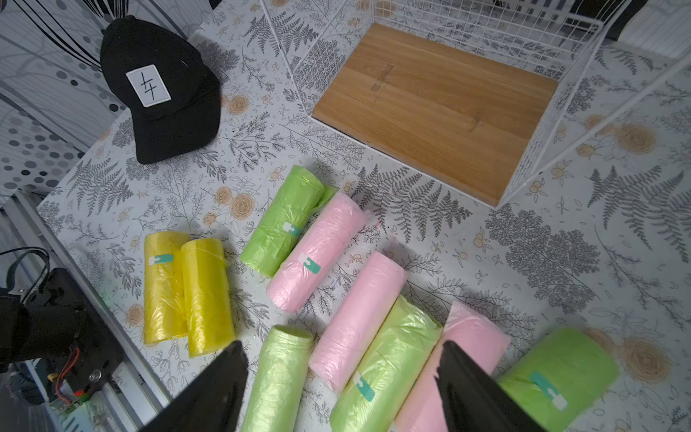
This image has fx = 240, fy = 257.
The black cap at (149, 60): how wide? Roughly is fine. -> Something like 6 in.
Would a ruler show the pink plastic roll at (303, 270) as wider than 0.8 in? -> Yes
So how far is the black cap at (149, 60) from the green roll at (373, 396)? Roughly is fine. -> I get 21 in.
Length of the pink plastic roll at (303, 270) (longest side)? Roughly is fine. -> Looks like 6 in.
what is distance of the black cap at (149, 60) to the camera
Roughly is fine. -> Depth: 15 in.
